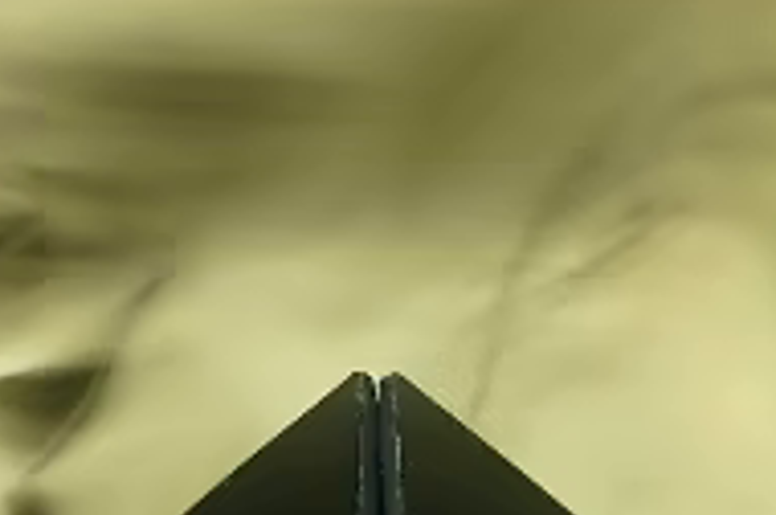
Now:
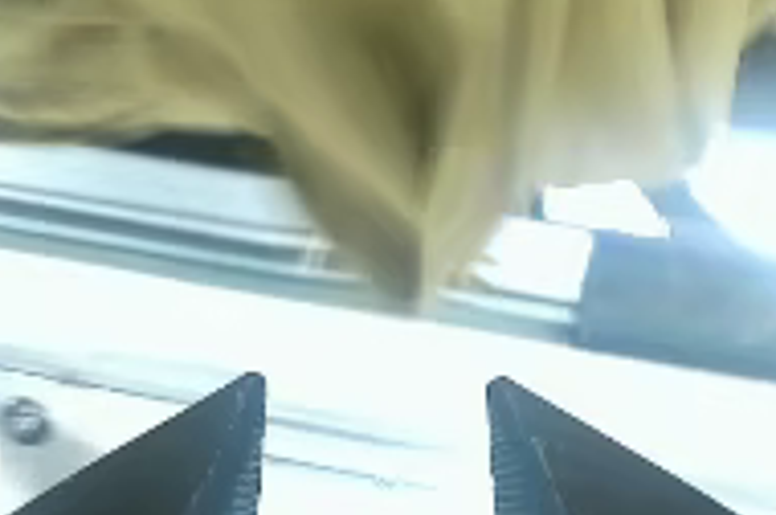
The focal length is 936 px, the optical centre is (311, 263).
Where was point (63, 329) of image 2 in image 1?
out of view
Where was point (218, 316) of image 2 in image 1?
out of view
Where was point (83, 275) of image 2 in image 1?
out of view
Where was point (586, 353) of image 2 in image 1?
out of view
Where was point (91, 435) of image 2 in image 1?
out of view
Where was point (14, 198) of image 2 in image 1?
out of view
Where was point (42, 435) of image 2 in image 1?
out of view
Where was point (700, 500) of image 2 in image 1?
on the gripper
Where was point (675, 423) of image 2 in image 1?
out of view
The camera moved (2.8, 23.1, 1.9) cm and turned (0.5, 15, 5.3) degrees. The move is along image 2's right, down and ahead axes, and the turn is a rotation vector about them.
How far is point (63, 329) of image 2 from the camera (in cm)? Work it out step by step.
In image 1: out of view, so can't triangulate
Estimated depth ≈ 35.3 cm
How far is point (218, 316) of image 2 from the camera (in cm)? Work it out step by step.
In image 1: out of view, so can't triangulate
Estimated depth ≈ 34.2 cm
